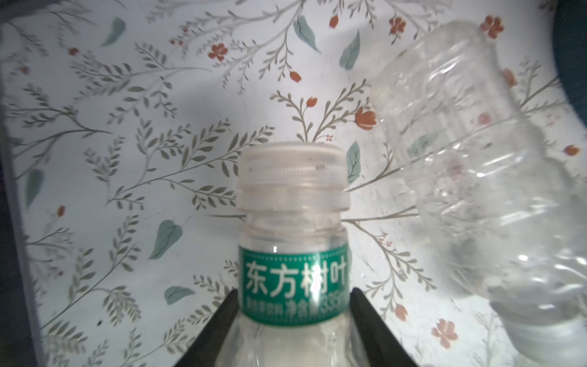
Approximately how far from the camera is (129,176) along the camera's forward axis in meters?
0.16

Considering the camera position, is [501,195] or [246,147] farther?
[246,147]

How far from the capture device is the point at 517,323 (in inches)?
4.10

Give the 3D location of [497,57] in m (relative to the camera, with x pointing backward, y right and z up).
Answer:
(-0.154, 0.153, 0.088)

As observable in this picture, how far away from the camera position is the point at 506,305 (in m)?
0.11

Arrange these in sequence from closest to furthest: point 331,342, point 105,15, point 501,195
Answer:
1. point 331,342
2. point 501,195
3. point 105,15

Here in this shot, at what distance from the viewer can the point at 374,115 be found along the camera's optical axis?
15.5cm

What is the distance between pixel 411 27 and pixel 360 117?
0.256ft

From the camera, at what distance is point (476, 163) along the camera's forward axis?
0.10 meters

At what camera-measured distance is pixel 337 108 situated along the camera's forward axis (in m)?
0.16

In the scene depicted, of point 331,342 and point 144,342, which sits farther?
point 144,342

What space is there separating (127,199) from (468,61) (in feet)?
0.77

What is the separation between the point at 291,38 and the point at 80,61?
0.18 metres

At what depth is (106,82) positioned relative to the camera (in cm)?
16.9

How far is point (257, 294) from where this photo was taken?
2.80 inches

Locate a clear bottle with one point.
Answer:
[293,286]

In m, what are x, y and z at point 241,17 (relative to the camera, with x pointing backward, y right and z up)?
(-0.167, -0.042, 0.126)

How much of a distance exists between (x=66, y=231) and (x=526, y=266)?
29.2 cm
